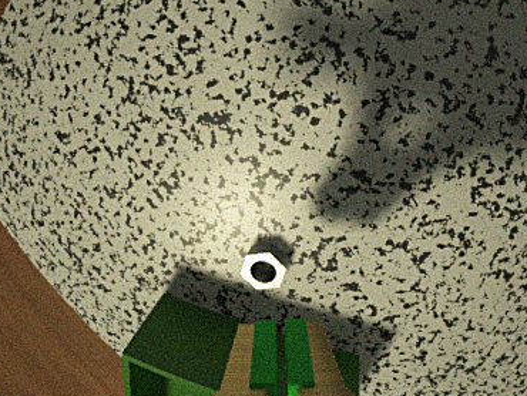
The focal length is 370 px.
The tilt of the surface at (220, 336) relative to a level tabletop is 90 deg.
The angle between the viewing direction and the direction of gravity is 25 deg.
